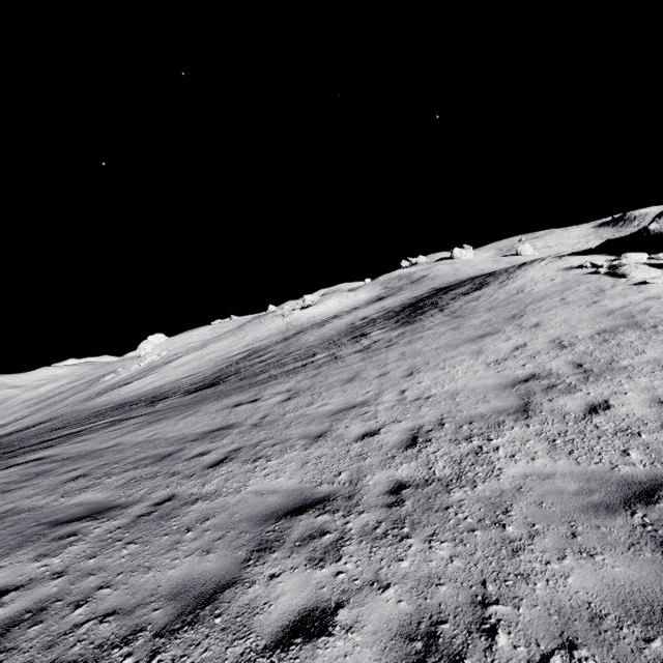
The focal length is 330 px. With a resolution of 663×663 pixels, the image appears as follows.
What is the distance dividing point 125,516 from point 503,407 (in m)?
7.14

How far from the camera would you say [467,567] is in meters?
3.21

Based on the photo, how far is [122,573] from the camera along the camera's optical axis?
4.02m

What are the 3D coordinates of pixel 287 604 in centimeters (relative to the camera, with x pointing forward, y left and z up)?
(315, 42, -259)

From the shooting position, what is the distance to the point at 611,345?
8.33 meters

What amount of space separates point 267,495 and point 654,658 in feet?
14.9

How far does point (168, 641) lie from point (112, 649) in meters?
0.51

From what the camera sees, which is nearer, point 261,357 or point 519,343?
point 519,343

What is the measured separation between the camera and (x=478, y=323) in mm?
13742

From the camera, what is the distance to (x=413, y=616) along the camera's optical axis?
110 inches

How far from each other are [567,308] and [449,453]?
9.90 metres

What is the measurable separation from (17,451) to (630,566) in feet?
64.6

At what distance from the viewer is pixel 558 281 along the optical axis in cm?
1628

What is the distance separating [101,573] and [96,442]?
969 cm

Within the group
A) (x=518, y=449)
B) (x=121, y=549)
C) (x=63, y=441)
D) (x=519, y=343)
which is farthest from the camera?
(x=63, y=441)

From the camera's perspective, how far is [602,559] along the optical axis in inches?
118

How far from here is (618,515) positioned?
352 cm

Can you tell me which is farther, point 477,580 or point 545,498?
point 545,498

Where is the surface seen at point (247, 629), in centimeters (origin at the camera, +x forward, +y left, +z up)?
(295, 75, -265)

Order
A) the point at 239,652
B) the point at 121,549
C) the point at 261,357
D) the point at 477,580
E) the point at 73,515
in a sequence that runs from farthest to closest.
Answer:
the point at 261,357 > the point at 73,515 > the point at 121,549 > the point at 477,580 > the point at 239,652

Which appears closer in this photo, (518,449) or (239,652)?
(239,652)

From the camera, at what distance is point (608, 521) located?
3.46 m

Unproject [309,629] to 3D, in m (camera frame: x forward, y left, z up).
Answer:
(2.86, 0.19, -2.57)
